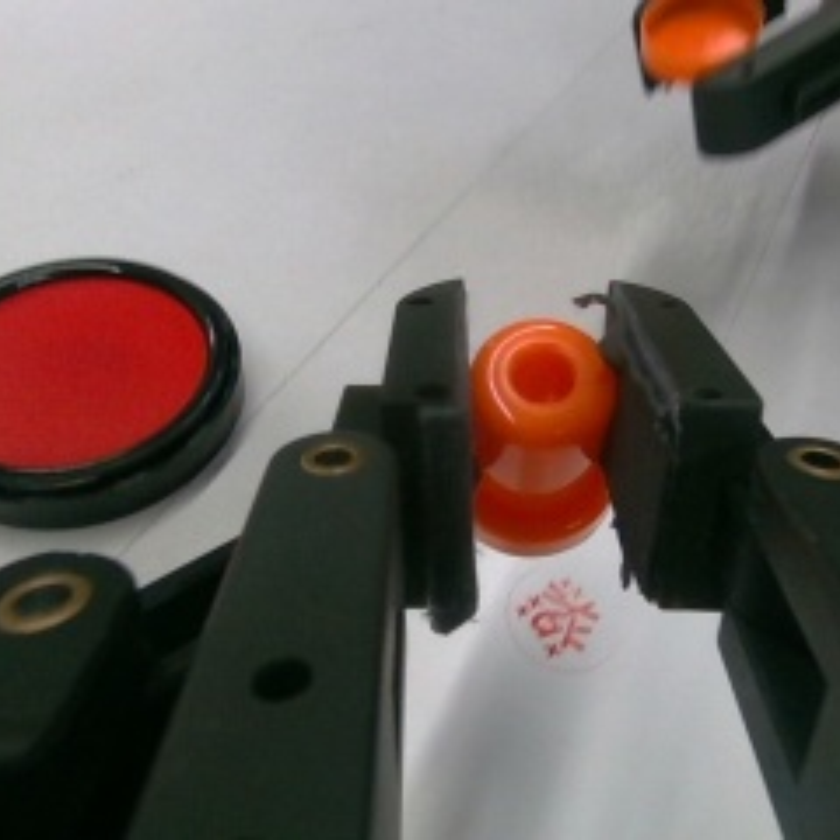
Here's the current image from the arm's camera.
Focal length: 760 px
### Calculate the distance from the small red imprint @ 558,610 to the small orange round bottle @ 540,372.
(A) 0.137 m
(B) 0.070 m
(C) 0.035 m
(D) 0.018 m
B

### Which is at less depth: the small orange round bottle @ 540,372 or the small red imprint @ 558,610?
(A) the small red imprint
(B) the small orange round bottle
B

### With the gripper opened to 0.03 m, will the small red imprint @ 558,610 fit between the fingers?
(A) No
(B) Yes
B

